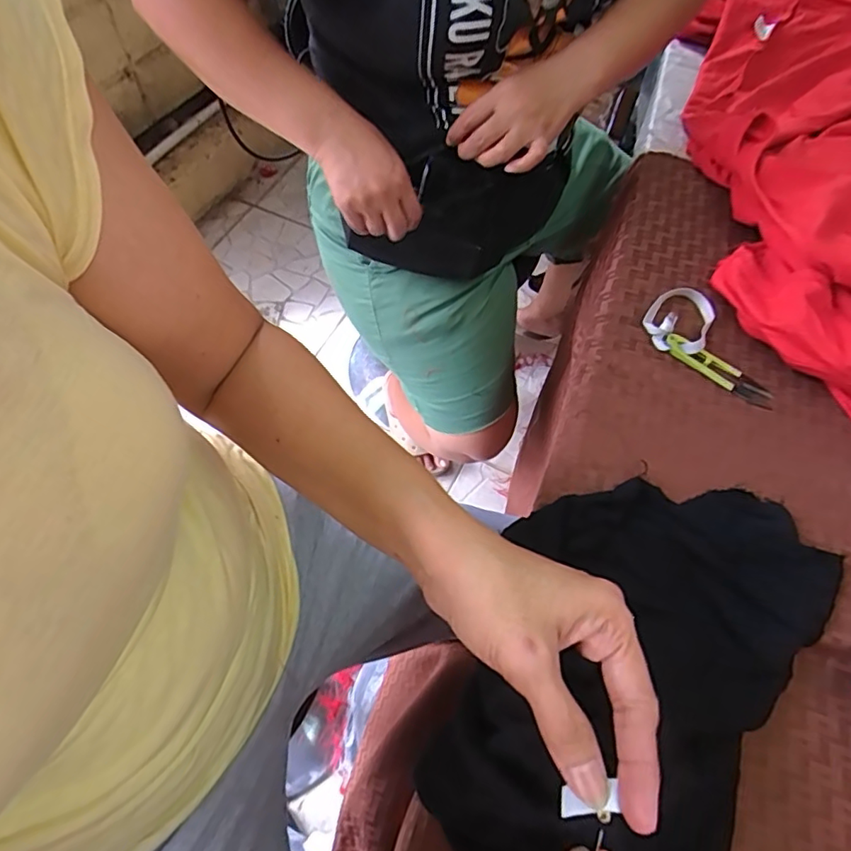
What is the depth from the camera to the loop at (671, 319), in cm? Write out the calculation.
Opposite edges: (642, 319), (715, 319)
Physical size parallel to the image plane ≈ 6.7 cm
Size in pixels = 715 − 642 = 73 px
Focal length ≈ 550 px
Distance from the camera = focal length × physical size / size in pixels = 550 × 6.7 / 73 = 50.5 cm
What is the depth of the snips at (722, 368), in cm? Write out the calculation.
Opposite edges: (664, 338), (770, 404)
Physical size parallel to the image plane ≈ 10.8 cm
Size in pixels = √((770 − 664)² + (404 − 338)²) = 125 px
Distance from the camera = focal length × physical size / size in pixels = 550 × 10.8 / 125 = 47.5 cm
